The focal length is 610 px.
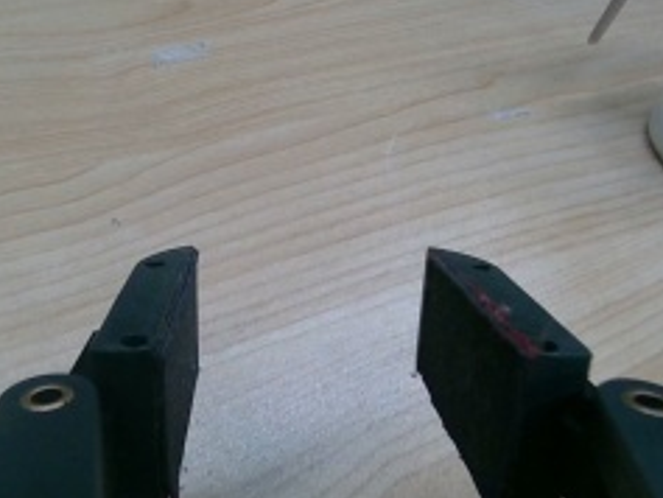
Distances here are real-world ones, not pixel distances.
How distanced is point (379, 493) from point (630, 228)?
4.85 inches

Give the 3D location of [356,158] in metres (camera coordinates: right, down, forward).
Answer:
(0.007, -0.030, 0.202)

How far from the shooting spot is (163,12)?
0.819ft

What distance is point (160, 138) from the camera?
0.192 metres

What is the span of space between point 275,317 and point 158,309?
75mm

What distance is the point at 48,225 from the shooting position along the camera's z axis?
0.523 ft

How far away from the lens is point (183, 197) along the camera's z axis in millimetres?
176

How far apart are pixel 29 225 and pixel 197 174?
0.051 metres

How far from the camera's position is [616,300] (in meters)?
0.176

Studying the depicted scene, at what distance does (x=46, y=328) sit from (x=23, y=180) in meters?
0.056

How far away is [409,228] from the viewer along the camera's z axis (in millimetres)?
183

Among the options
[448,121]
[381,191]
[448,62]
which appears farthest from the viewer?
[448,62]

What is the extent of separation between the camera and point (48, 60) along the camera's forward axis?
0.698 feet

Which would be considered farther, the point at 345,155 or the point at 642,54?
the point at 642,54

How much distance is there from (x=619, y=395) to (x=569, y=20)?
10.55 inches

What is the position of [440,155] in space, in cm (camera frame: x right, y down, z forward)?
(3.5, -3.1, 21.1)

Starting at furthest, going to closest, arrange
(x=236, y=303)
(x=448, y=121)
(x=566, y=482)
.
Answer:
(x=448, y=121)
(x=236, y=303)
(x=566, y=482)

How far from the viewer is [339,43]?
0.252 m

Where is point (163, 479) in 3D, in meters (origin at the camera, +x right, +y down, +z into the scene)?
(-0.021, 0.029, 0.074)

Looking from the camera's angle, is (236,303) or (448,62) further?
(448,62)

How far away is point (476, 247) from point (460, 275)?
0.091m

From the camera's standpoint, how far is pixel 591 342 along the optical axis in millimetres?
164

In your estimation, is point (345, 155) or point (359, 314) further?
point (345, 155)
